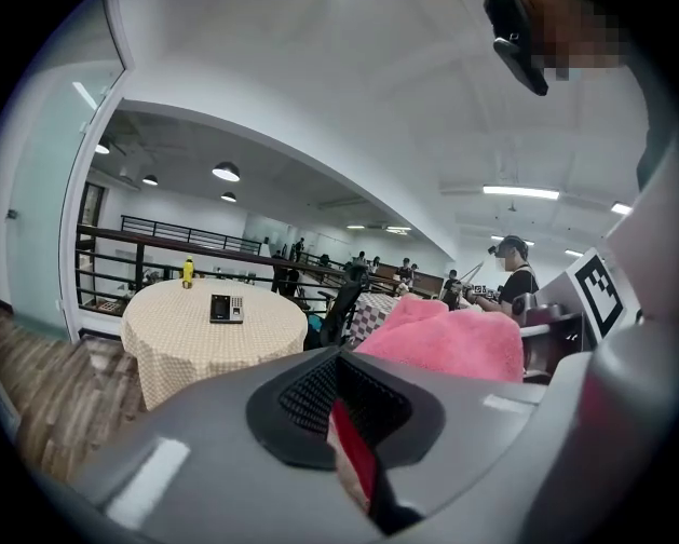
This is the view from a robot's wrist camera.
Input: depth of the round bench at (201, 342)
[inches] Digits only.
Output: 21.4
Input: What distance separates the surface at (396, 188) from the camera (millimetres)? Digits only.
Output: 2822
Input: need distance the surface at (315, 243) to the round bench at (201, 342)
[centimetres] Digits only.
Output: 774.3
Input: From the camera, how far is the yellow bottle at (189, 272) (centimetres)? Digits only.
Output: 90.9
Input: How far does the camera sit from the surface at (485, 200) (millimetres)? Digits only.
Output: 3492
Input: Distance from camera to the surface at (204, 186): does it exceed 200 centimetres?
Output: Yes.
